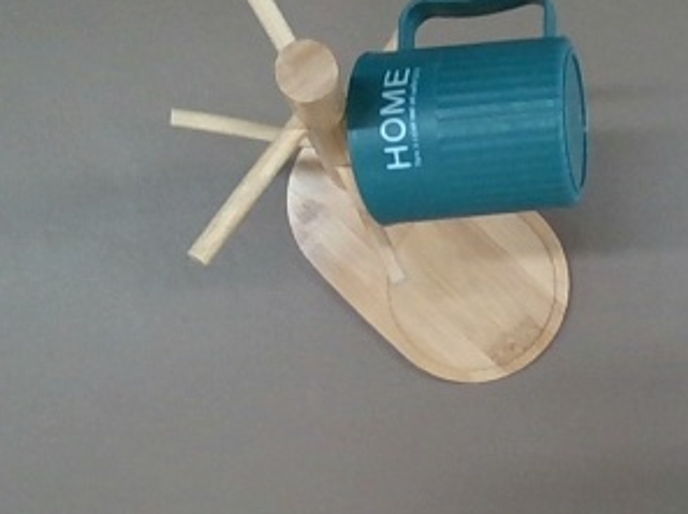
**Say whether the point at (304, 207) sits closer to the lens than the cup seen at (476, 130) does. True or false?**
false

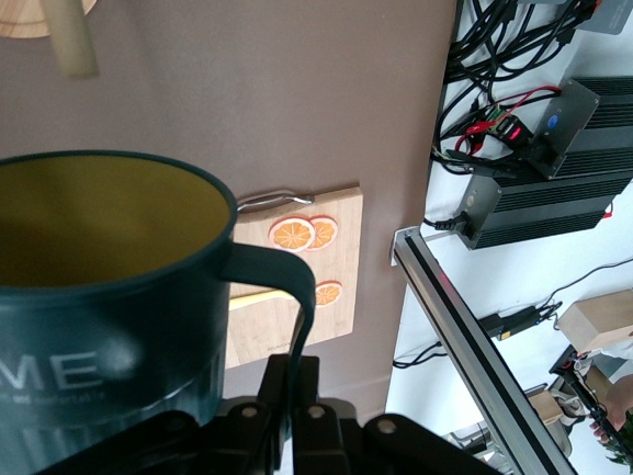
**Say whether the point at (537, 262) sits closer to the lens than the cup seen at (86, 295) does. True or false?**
false

